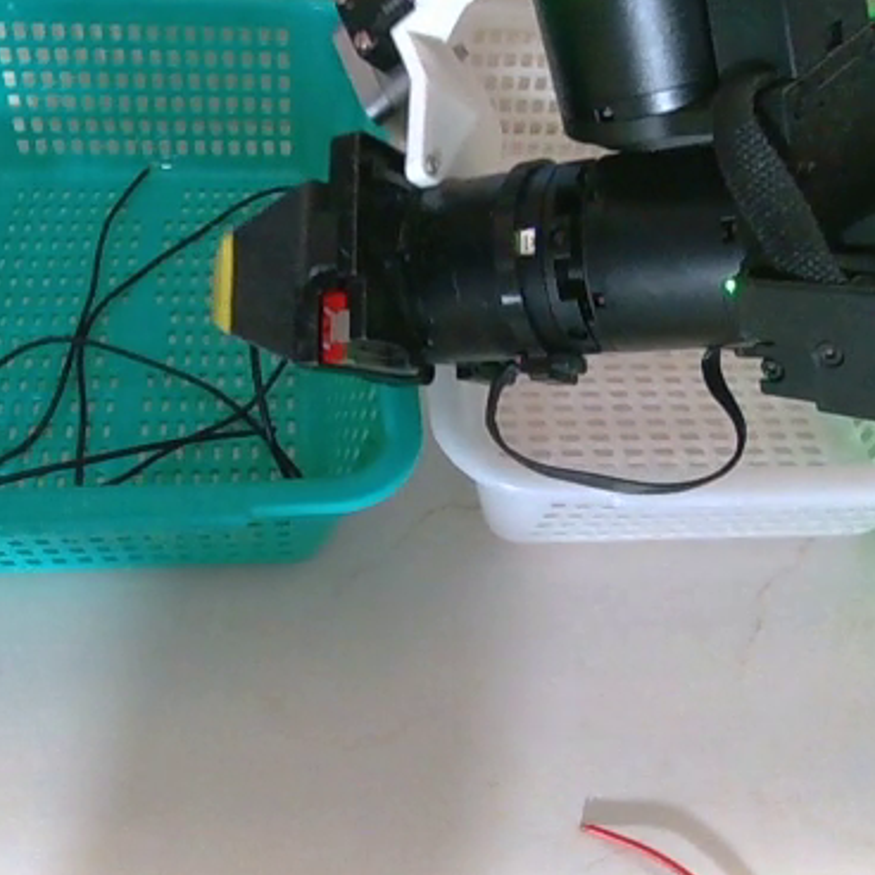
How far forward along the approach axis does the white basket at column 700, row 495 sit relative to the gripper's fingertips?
221 millimeters
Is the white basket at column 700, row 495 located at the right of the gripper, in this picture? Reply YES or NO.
YES
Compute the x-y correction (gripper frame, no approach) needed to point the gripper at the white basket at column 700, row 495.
right: 99 millimeters, down: 101 millimeters
